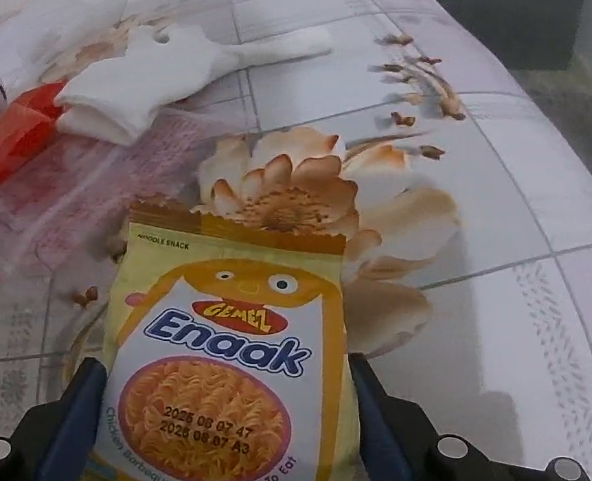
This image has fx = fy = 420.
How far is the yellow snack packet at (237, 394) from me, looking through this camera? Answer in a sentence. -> The depth of the yellow snack packet at (237, 394) is 0.092m.
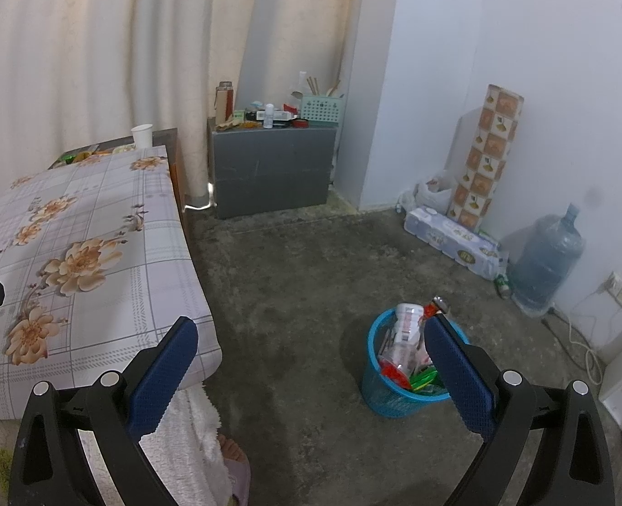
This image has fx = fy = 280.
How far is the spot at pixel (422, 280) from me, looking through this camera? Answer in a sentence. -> The depth of the spot at pixel (422, 280) is 1.028m.
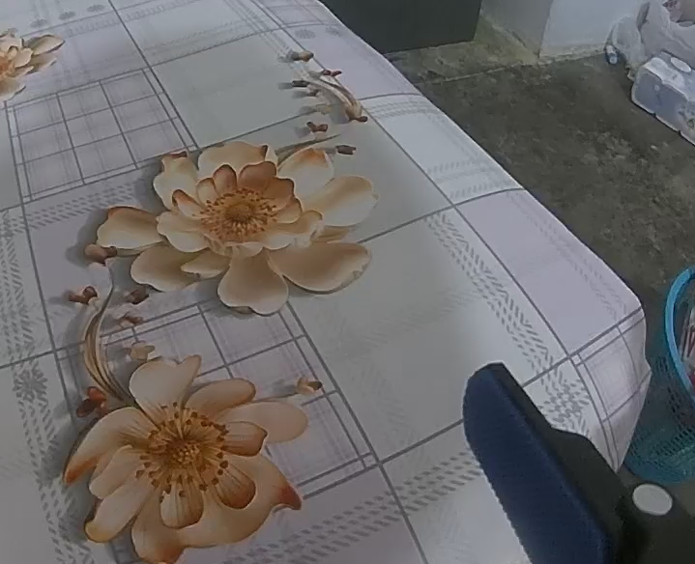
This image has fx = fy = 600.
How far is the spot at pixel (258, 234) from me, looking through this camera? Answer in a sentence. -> The depth of the spot at pixel (258, 234) is 0.275m.
